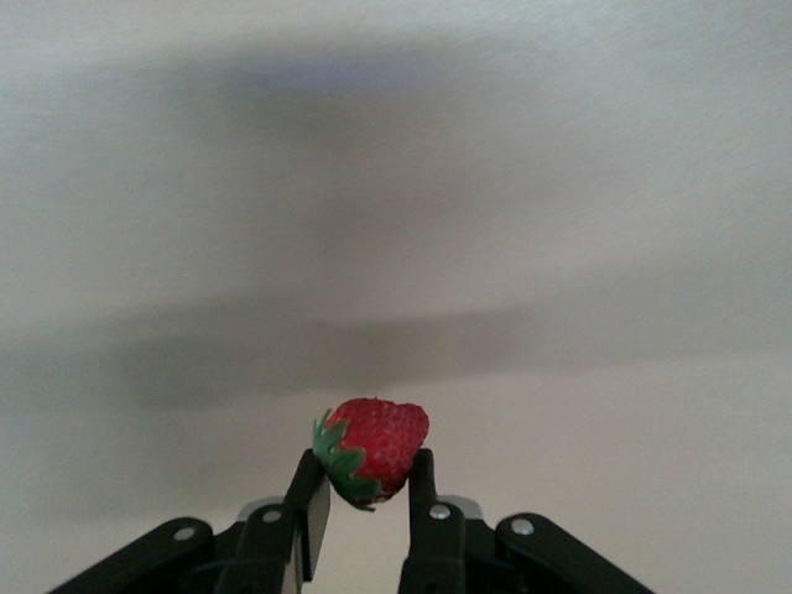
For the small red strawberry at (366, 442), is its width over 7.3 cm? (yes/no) no
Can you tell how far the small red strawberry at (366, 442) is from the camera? 14.1 cm
